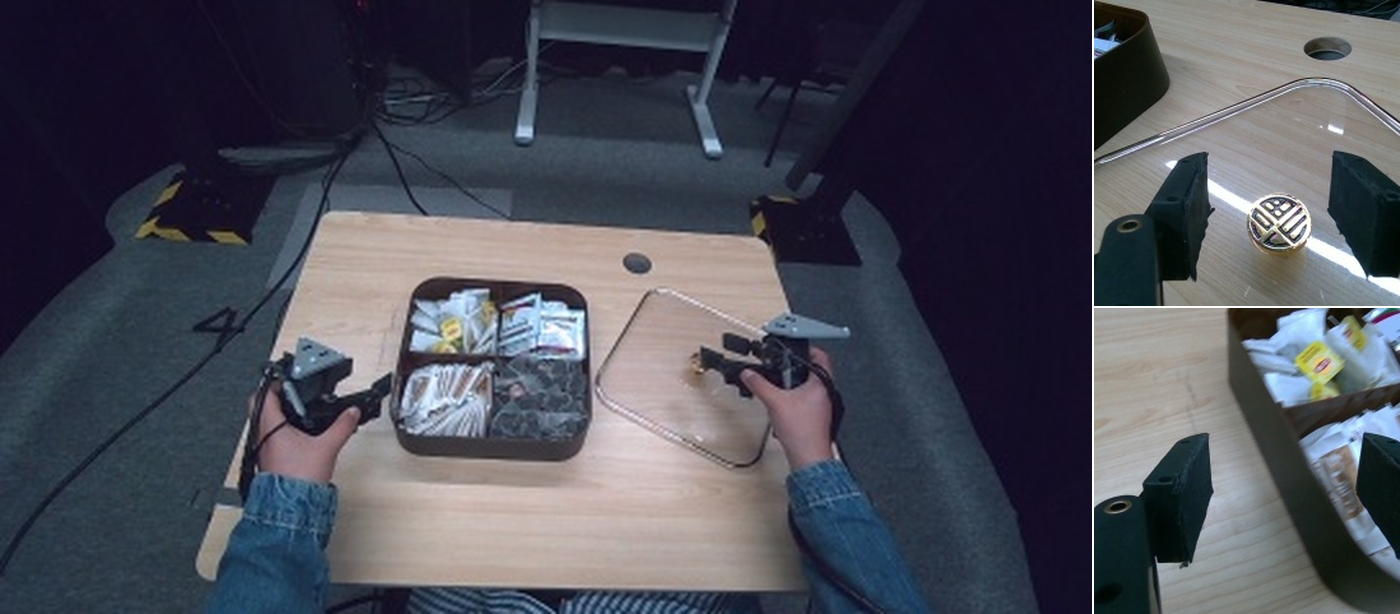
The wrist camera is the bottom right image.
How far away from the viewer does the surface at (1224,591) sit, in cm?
15.9 cm
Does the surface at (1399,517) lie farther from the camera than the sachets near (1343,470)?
nope
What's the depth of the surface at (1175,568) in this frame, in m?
0.165 m
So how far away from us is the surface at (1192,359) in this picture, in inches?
10.9 in
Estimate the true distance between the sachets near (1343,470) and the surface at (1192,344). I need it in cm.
21.4 cm
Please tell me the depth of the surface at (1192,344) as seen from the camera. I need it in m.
0.292 m
